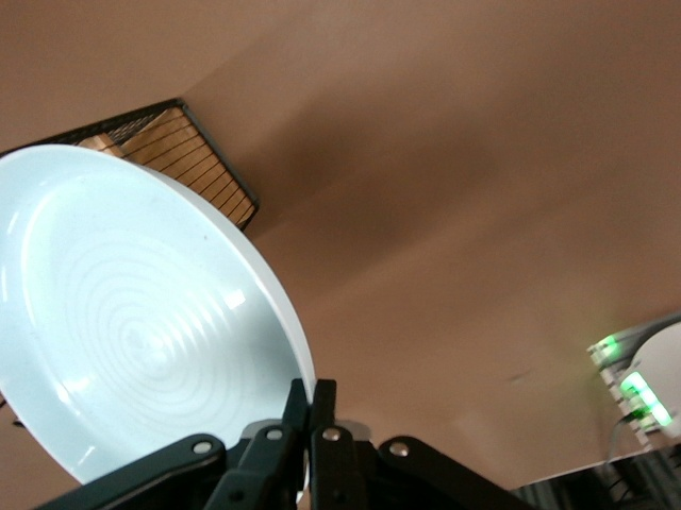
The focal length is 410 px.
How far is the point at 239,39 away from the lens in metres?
0.437

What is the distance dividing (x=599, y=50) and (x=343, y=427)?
459 mm

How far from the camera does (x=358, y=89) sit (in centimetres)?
44.9

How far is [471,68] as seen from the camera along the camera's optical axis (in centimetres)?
42.6

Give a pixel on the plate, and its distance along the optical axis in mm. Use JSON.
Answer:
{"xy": [128, 319], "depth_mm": 190}

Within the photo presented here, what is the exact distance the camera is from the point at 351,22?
0.418 meters

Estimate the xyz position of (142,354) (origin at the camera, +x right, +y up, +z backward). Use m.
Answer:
(-0.096, -0.047, -0.196)

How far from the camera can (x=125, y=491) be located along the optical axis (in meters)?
0.094

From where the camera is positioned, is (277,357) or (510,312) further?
(510,312)

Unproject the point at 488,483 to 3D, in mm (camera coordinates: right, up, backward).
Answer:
(35, -54, -97)

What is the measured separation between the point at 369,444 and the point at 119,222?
0.426 feet

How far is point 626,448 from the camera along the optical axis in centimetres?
64.9

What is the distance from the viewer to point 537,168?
1.535ft

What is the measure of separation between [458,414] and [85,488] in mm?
664

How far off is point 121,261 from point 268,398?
8.7 centimetres

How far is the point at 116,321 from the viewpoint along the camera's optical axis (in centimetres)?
19.3

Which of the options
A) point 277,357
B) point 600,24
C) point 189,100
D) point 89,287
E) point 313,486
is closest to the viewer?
point 313,486

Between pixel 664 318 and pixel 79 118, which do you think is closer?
pixel 79 118
